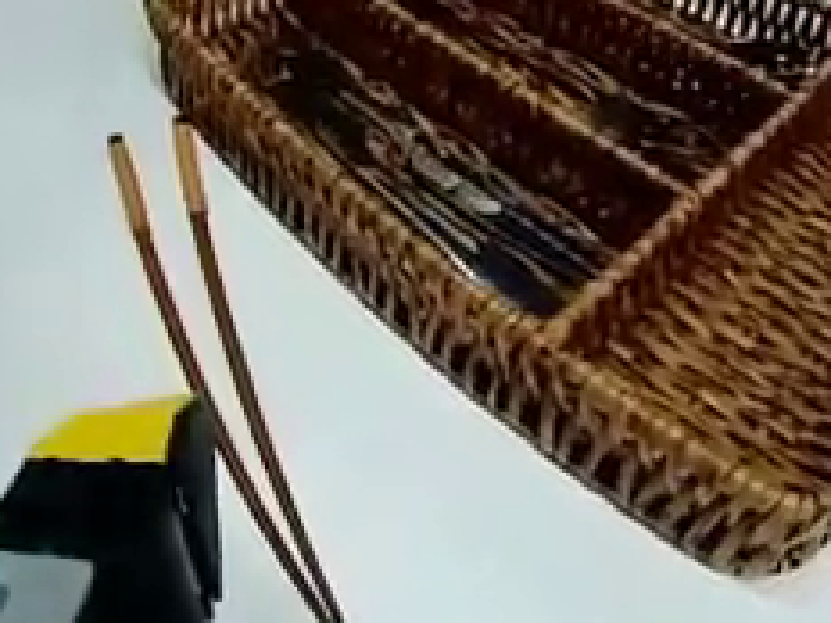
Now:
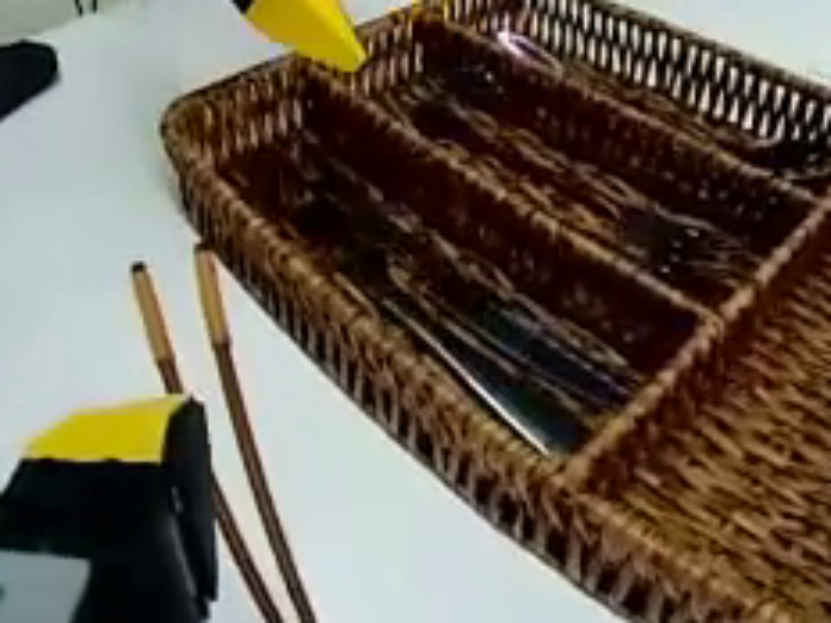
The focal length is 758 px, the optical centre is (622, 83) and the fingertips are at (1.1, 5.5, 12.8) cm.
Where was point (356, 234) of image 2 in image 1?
[336, 107]
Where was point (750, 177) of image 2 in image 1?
[724, 67]
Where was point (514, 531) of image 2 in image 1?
[487, 400]
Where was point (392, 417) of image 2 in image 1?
[370, 287]
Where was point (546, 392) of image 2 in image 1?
[519, 264]
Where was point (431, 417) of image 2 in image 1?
[411, 282]
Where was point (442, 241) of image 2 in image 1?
[420, 117]
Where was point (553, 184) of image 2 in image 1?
[530, 67]
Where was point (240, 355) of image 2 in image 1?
[217, 225]
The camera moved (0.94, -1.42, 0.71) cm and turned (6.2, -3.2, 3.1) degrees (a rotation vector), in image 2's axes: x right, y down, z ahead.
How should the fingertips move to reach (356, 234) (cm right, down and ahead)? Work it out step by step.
In image 1: (336, 107)
Lens distortion: too large to triangulate
Estimated depth ≈ 31.4 cm
Right of the camera ≈ -11.7 cm
Down from the camera ≈ 6.7 cm
Offset = (right, down, depth) - fingertips = (-11.7, 6.7, 31.4) - (1.1, 5.5, 12.8) = (-12.8, 1.2, 18.6) cm
Is that point where the fingertips would close? no
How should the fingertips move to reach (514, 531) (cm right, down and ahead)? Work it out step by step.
In image 1: (487, 400)
Lens distortion: too large to triangulate
Estimated depth ≈ 20.4 cm
Right of the camera ≈ -3.4 cm
Down from the camera ≈ 14.0 cm
Offset = (right, down, depth) - fingertips = (-3.4, 14.0, 20.4) - (1.1, 5.5, 12.8) = (-4.5, 8.5, 7.6) cm
Is that point where the fingertips would close? no
